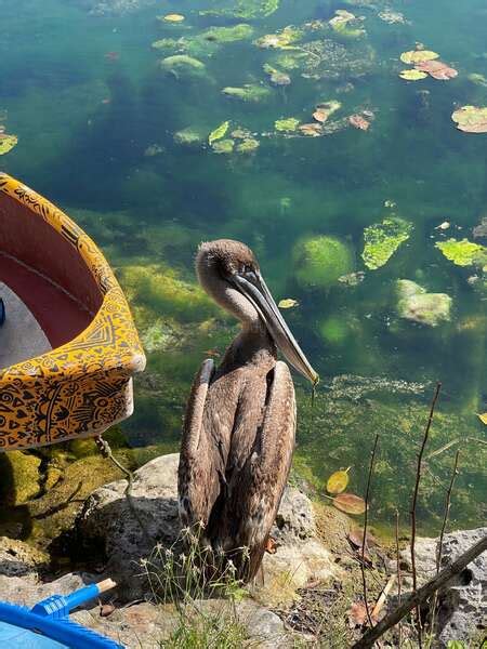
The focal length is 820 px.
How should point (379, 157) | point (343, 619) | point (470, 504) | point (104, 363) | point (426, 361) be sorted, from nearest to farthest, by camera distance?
1. point (343, 619)
2. point (104, 363)
3. point (470, 504)
4. point (426, 361)
5. point (379, 157)

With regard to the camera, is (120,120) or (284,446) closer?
(284,446)

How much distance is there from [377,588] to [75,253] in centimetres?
207

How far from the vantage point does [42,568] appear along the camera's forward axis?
346 cm

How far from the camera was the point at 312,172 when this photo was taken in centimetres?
676

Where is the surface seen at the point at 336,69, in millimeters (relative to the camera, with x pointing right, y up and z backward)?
(907, 2499, -8086)

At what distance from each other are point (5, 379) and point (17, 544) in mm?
942

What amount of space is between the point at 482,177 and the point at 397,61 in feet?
6.96

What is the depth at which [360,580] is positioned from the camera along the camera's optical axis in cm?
341

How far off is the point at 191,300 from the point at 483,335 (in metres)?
1.94

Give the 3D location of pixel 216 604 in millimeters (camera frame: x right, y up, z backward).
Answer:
(-90, -950, -2801)

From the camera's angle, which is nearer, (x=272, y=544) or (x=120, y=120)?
(x=272, y=544)

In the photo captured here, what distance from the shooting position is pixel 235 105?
764 centimetres

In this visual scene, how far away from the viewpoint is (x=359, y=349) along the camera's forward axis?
205 inches

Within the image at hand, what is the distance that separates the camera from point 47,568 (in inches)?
137

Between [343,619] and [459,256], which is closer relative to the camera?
[343,619]

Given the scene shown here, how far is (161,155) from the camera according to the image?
712 centimetres

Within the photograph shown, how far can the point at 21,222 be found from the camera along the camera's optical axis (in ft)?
14.5

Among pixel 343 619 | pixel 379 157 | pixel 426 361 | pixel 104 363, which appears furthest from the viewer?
pixel 379 157

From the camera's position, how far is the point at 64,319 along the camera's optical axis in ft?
13.9

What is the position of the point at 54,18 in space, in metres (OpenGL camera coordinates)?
(-2.20, 3.56, -9.61)

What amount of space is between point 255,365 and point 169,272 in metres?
2.36

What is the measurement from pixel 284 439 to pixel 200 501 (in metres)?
0.39
